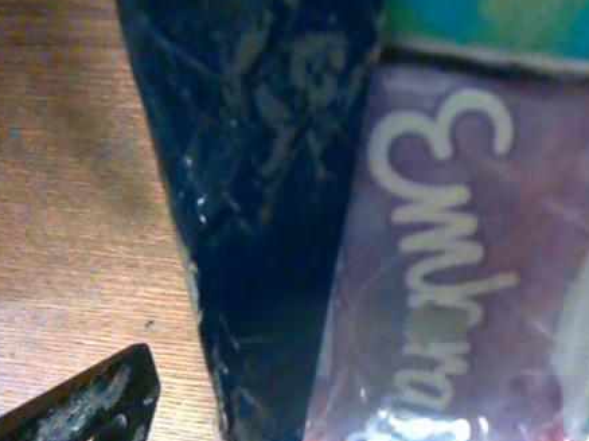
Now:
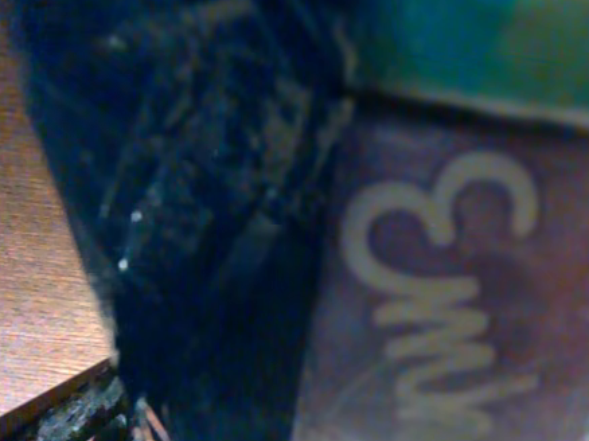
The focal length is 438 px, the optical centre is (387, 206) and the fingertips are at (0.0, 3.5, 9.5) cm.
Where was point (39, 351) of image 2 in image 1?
[67, 323]
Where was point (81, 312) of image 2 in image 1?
[107, 285]
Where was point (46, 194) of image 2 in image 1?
[81, 172]
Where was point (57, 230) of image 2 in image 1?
[88, 207]
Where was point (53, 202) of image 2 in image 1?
[86, 180]
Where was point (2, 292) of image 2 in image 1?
[35, 266]
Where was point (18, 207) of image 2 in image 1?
[53, 185]
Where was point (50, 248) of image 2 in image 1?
[82, 223]
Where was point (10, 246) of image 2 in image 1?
[45, 222]
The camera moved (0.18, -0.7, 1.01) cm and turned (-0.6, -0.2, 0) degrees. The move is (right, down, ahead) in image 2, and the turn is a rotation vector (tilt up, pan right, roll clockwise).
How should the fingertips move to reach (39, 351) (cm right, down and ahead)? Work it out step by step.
In image 1: (67, 323)
Lens distortion: small
Corrected for the turn = (67, 323) rotated by (0.6, 0.2, 0) degrees = (70, 318)
Parallax in y = 318 - 351 = -33 px
Pixels from centre = 318 - 206 = 112 px
Depth = (focal length × move down - pixels from centre × move ahead) / parallax = (438 × (-0.7) - 112 × 1.01) / (-33) = (-306.6 - 113.12) / (-33) = -419.72 / (-33) = 12.7 cm
Right of the camera = (x - centre x) × depth / focal length = (39 - 387) × 12.7 / 438 = -10.1 cm
Down from the camera = (y - centre y) × depth / focal length = (351 - 206) × 12.7 / 438 = 4.2 cm
From the fingertips = (right, down, depth) - fingertips = (-10.1, 4.2, 12.7) - (0.0, 3.5, 9.5) = (-10.1, 0.7, 3.2) cm
Would the fingertips close on that exact spot? no
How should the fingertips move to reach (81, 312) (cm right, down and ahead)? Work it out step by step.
In image 1: (107, 285)
Lens distortion: small
Corrected for the turn = (107, 285) rotated by (0.6, 0.2, 0) degrees = (110, 280)
Parallax in y = 280 - 312 = -32 px
Pixels from centre = 280 - 206 = 74 px
Depth = (focal length × move down - pixels from centre × move ahead) / parallax = (438 × (-0.7) - 74 × 1.01) / (-32) = (-306.6 - 74.74) / (-32) = -381.34 / (-32) = 11.9 cm
Right of the camera = (x - centre x) × depth / focal length = (81 - 387) × 11.9 / 438 = -8.3 cm
Down from the camera = (y - centre y) × depth / focal length = (312 - 206) × 11.9 / 438 = 2.9 cm
From the fingertips = (right, down, depth) - fingertips = (-8.3, 2.9, 11.9) - (0.0, 3.5, 9.5) = (-8.3, -0.6, 2.4) cm
Would the fingertips close on that exact spot? no
